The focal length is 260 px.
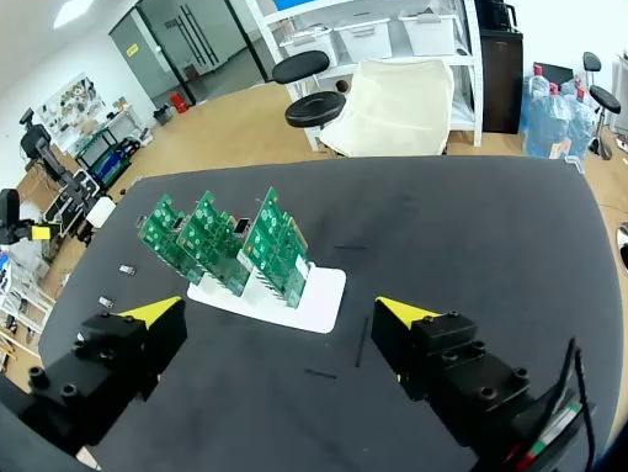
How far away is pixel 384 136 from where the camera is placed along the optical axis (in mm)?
1083

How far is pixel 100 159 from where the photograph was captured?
2.755 metres

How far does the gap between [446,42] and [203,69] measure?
138.32 inches

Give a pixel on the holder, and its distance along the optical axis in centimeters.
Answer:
(322,298), 29.2 centimeters

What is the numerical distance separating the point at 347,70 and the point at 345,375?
4.593 feet

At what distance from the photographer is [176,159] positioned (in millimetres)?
2475

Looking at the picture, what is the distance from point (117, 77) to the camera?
112.30 inches

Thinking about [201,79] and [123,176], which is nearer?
[123,176]

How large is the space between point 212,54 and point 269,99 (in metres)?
1.340

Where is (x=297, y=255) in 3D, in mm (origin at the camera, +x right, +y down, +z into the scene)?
(-16, 20, 260)

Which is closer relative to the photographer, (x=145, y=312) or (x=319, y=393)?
(x=145, y=312)

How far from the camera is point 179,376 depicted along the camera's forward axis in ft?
0.904

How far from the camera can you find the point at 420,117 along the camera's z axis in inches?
38.53

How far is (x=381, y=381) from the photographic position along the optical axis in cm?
21.9

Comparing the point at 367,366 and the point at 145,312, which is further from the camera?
the point at 367,366

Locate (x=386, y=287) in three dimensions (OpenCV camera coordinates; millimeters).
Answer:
(81, 58, 279)

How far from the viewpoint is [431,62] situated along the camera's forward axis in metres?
0.852

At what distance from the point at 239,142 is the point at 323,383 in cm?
233.2
